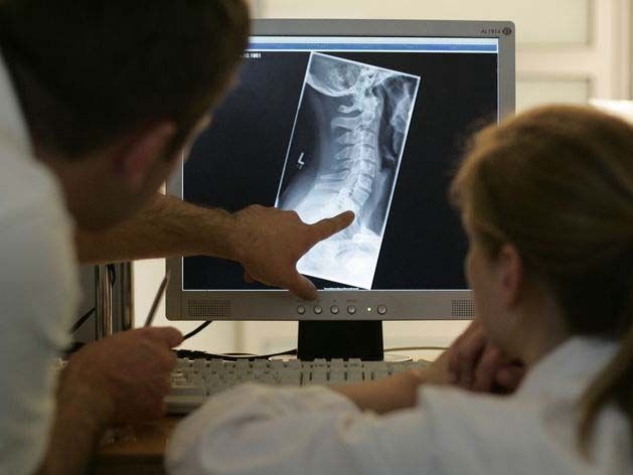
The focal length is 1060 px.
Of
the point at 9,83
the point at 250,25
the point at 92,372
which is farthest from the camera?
the point at 92,372

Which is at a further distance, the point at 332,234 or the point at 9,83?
the point at 332,234

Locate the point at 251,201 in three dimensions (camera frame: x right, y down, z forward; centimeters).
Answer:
(-10, -6, 167)

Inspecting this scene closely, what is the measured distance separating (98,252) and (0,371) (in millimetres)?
797

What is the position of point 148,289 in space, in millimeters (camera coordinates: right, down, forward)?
(-544, 168, 3445)

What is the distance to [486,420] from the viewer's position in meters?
0.88

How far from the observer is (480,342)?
120 cm

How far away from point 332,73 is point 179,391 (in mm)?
588

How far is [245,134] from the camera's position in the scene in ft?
5.47

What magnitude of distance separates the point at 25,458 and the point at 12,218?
0.23m

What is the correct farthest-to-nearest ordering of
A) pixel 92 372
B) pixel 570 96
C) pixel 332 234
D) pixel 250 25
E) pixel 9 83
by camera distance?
pixel 570 96 → pixel 332 234 → pixel 92 372 → pixel 250 25 → pixel 9 83

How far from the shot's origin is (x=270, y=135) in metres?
1.66

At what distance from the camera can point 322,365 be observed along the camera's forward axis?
1.45 meters

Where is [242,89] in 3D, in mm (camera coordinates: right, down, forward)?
(-117, -234, 1672)

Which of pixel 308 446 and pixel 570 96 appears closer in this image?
pixel 308 446

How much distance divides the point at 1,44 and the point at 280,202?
0.79 meters

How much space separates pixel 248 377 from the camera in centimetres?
139

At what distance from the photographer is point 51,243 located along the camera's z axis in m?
0.77

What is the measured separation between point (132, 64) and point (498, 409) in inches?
16.7

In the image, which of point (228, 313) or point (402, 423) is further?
point (228, 313)

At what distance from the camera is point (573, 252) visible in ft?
3.04

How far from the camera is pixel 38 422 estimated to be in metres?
0.86

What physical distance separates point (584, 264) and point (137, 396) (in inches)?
22.7
